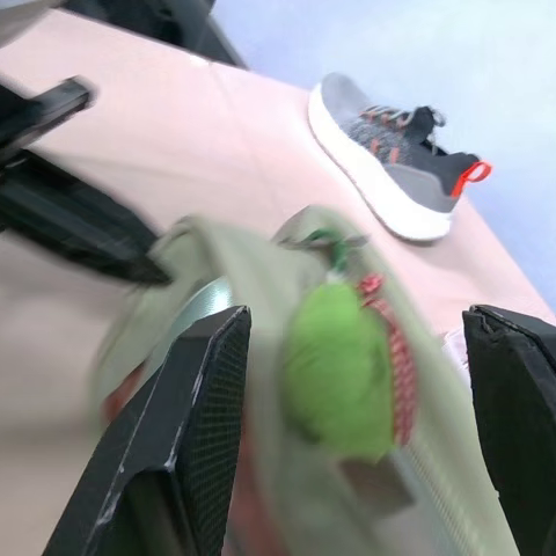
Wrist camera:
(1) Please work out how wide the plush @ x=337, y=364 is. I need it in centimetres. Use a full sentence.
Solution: Side to side, the width of the plush @ x=337, y=364 is about 4.0 centimetres.
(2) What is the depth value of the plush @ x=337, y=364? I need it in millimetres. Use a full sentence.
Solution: From the viewpoint of this photo, the plush @ x=337, y=364 is 131 millimetres away.
